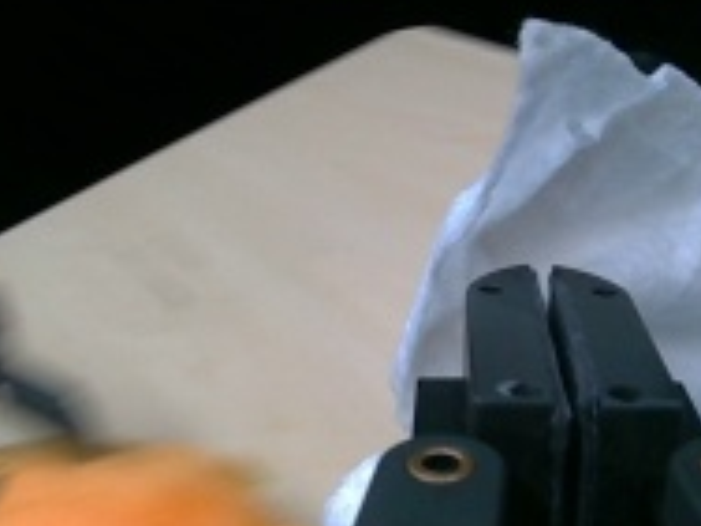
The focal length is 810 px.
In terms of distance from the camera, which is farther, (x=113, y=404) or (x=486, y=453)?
(x=113, y=404)

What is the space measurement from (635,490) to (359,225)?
0.442 metres

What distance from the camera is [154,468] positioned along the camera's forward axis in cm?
27.9

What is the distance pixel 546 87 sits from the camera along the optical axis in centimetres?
12.2

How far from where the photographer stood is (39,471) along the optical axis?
0.901 ft

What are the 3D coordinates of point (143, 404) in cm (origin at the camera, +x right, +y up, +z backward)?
(-10.5, -7.3, -43.4)

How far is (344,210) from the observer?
0.529 meters

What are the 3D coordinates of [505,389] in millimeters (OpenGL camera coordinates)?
(15, -12, -77)

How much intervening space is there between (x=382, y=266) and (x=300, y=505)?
0.161 metres

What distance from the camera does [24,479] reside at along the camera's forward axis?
271 millimetres

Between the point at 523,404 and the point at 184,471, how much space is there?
8.89 inches

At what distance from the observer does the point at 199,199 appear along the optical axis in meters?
0.588

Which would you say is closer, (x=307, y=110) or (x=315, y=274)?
(x=315, y=274)

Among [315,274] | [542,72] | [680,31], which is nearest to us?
[542,72]

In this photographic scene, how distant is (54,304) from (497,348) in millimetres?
486

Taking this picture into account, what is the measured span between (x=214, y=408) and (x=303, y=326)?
65 millimetres

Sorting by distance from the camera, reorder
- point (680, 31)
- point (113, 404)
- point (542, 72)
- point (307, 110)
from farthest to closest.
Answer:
1. point (680, 31)
2. point (307, 110)
3. point (113, 404)
4. point (542, 72)

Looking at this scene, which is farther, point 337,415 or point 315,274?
point 315,274

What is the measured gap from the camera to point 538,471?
7.5cm

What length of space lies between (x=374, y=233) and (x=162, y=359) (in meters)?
0.144

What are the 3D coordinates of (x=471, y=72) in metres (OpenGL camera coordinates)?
(0.098, 0.151, -0.640)

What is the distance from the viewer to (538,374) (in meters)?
0.079

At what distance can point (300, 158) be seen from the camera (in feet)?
1.957
